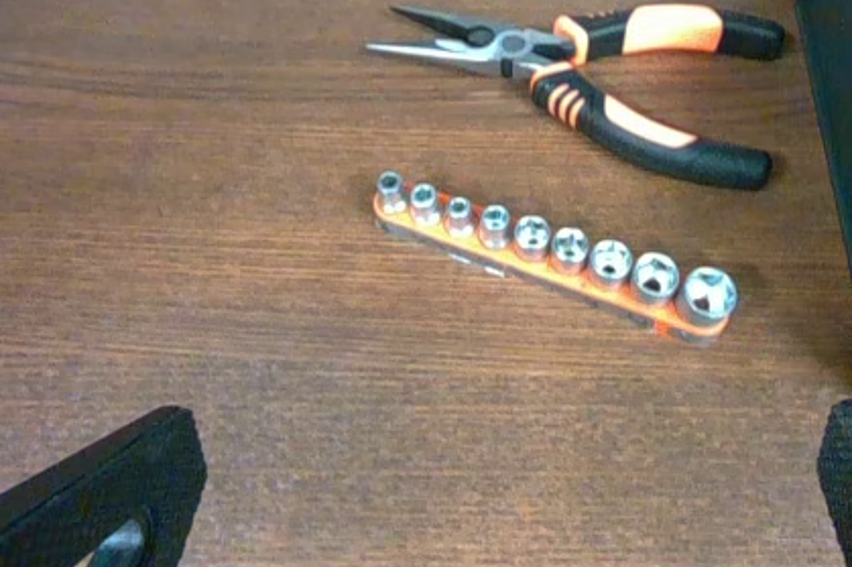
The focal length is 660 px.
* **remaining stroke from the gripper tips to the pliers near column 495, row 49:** 19 cm
